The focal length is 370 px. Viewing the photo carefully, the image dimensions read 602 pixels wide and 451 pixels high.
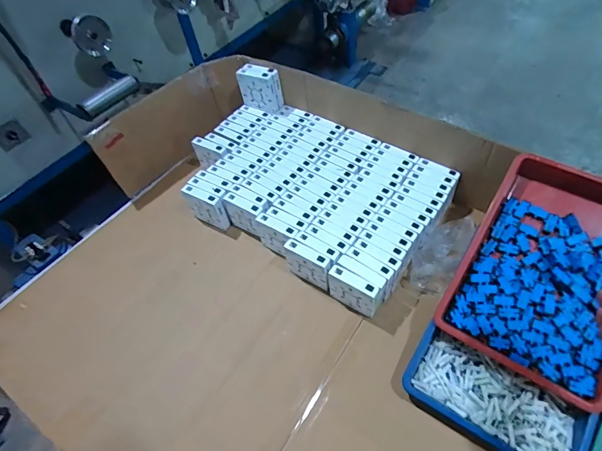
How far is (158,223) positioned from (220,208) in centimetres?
15.7

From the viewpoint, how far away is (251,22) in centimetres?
187.3

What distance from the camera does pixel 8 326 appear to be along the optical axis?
2.399 ft

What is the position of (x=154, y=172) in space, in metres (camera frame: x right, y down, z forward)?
(-0.373, -0.135, 0.979)

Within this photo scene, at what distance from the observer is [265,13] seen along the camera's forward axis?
6.284 ft

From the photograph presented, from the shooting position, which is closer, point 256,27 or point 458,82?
point 256,27

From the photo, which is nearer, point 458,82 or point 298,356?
point 298,356

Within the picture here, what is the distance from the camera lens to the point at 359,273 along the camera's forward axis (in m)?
0.604

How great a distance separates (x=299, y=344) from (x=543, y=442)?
1.236 ft

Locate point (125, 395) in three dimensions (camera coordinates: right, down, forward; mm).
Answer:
(-289, 282, 637)

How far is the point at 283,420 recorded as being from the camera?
571 mm

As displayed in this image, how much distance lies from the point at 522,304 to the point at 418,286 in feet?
0.555

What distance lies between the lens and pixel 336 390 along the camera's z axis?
0.583 metres

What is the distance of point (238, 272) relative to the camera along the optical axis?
75.6 cm

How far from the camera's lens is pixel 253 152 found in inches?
31.49

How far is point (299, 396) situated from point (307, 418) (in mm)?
34

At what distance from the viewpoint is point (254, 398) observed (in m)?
0.608

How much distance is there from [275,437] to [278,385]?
0.076 metres

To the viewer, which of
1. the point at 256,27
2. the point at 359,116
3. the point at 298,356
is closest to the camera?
the point at 298,356

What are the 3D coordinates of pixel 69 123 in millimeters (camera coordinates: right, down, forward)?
(-899, -399, 1516)

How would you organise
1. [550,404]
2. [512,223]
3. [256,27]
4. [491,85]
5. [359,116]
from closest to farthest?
[550,404], [512,223], [359,116], [256,27], [491,85]

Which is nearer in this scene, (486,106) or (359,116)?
(359,116)

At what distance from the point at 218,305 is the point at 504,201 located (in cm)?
53.9
